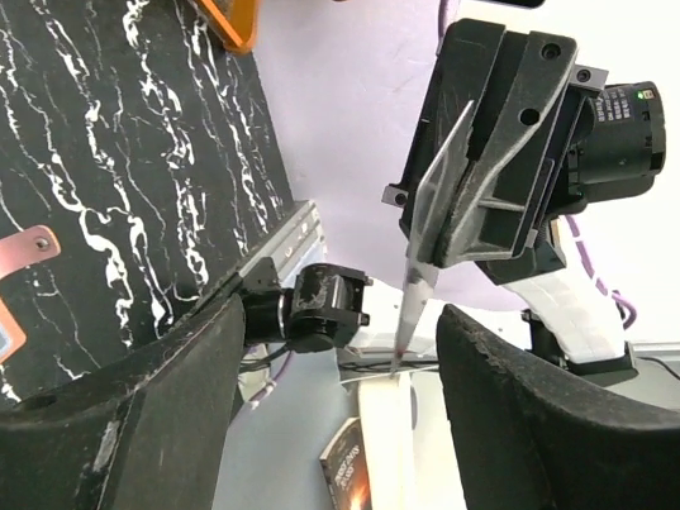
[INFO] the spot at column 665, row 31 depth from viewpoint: 558 millimeters
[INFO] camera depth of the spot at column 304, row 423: 722 millimeters
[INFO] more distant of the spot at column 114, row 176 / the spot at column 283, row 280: the spot at column 283, row 280
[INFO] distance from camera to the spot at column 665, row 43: 563 millimeters
